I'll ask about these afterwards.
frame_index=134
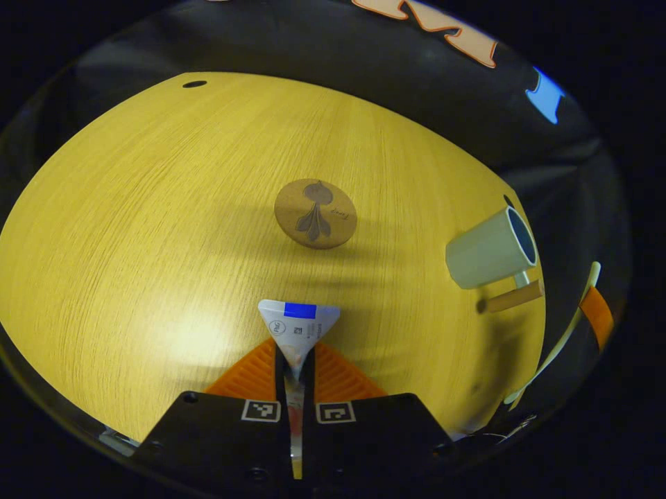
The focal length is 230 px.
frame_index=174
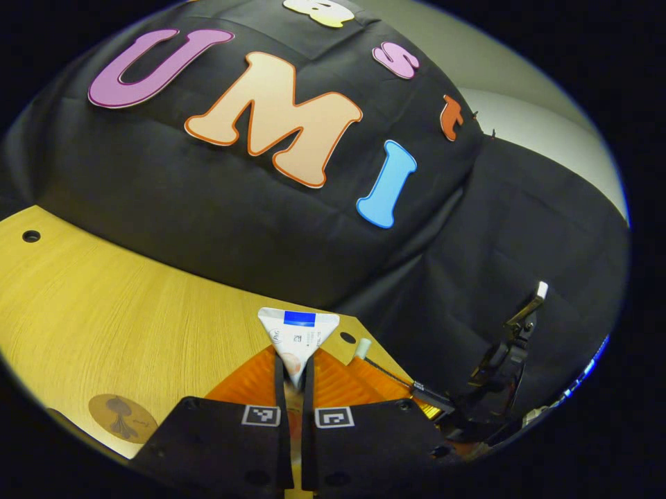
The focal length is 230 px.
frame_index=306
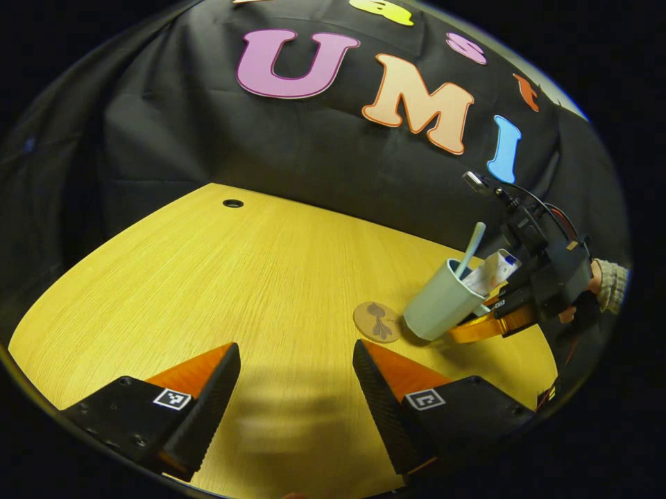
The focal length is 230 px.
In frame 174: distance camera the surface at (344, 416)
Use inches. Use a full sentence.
The distance between the lens and the surface at (344, 416) is 2.4 inches.

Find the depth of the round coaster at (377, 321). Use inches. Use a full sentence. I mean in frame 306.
From where the picture was taken, the round coaster at (377, 321) is about 12.6 inches away.

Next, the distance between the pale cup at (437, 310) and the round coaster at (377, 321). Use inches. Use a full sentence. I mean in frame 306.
As the crow flies, the pale cup at (437, 310) to the round coaster at (377, 321) is 3.9 inches.

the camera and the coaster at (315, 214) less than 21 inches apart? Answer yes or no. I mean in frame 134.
Yes

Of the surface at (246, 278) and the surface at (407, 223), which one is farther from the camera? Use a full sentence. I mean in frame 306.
In terms of distance to the camera, between the surface at (407, 223) and the surface at (246, 278) the larger belongs to the surface at (407, 223).

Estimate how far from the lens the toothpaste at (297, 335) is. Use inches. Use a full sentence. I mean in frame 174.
The distance between the lens and the toothpaste at (297, 335) is 4.8 inches.

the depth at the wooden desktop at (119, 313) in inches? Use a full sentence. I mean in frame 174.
In camera coordinates, the wooden desktop at (119, 313) has a depth of 8.4 inches.

